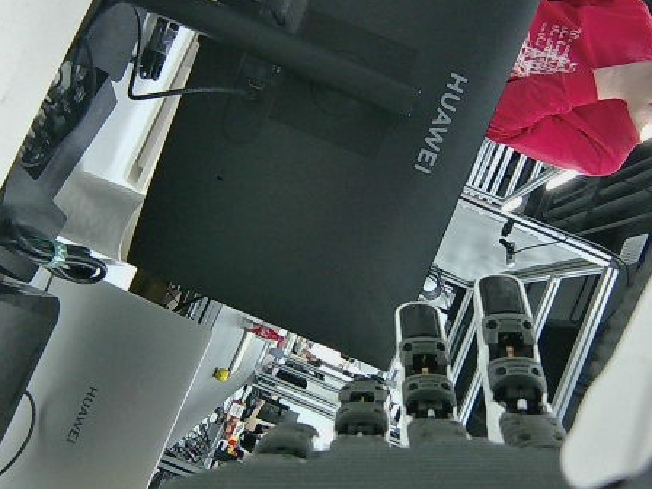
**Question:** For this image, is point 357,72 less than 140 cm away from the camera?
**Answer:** Yes.

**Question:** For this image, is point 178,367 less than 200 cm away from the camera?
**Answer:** Yes.

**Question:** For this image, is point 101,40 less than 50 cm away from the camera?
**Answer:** No.

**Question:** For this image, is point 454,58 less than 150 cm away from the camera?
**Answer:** Yes.

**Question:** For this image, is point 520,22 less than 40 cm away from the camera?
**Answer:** No.

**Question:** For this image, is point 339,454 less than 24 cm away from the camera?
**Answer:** Yes.

